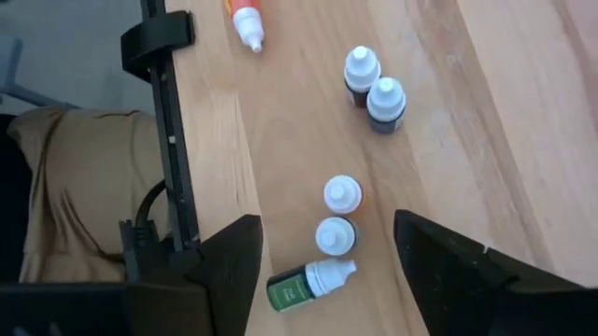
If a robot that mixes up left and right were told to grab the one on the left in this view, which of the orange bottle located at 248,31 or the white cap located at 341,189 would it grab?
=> the white cap
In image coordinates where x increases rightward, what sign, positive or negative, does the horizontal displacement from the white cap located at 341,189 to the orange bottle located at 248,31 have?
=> negative
